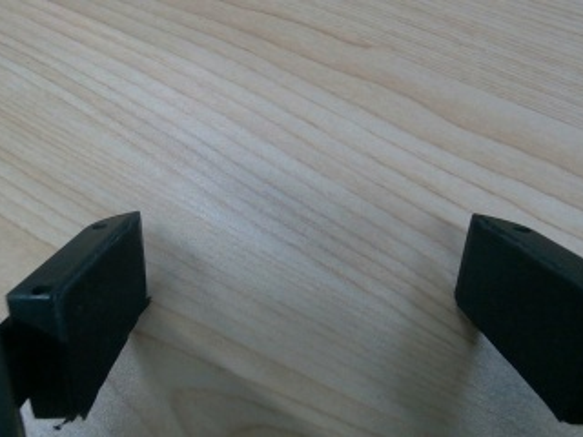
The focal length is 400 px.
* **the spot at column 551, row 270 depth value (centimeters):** 6.8
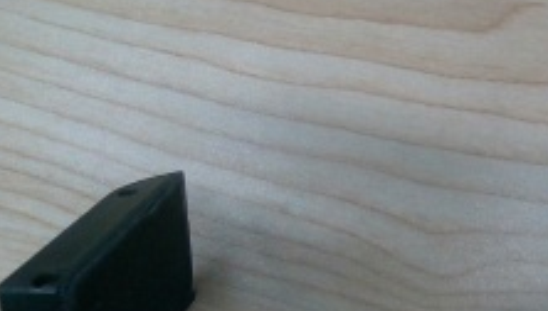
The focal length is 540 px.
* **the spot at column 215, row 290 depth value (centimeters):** 10.2
